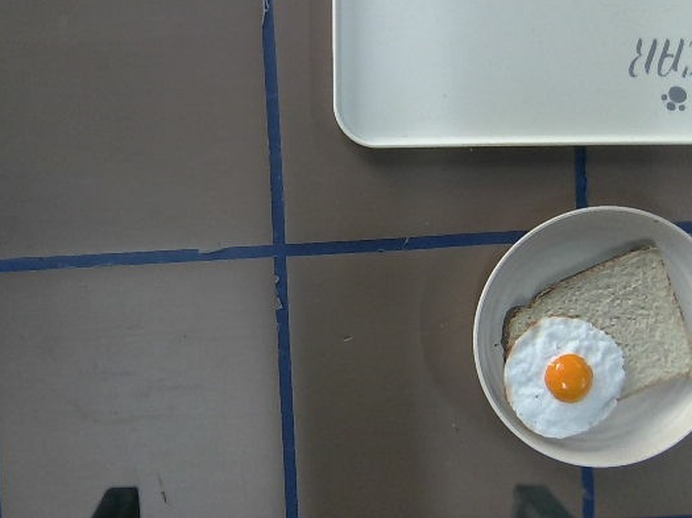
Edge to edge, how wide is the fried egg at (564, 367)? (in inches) 3.5 in or so.
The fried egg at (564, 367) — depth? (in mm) About 456 mm.
